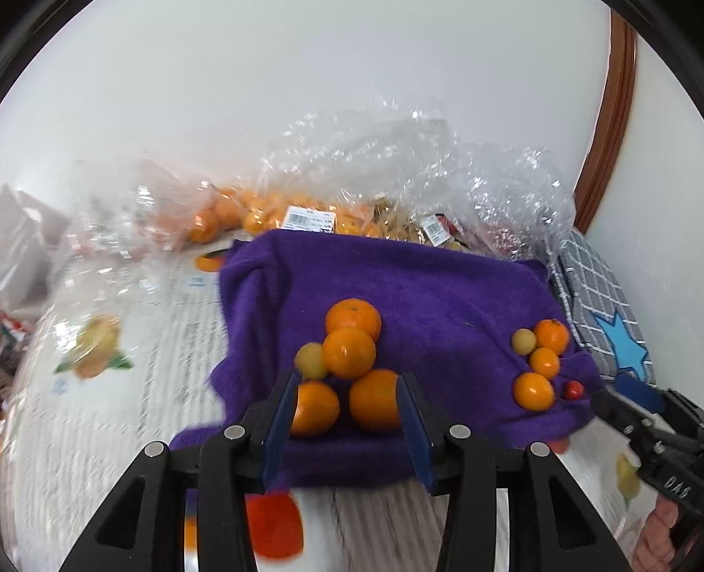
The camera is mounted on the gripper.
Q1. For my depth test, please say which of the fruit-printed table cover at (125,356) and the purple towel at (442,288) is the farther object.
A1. The purple towel

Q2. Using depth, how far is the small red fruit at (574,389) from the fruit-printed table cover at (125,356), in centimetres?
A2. About 39.9 cm

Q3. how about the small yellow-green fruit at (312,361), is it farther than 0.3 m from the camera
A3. No

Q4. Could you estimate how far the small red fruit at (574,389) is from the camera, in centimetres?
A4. About 19.0 cm

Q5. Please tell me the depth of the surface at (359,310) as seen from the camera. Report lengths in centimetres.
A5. About 20.3 cm

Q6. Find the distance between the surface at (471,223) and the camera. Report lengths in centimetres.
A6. About 34.9 cm

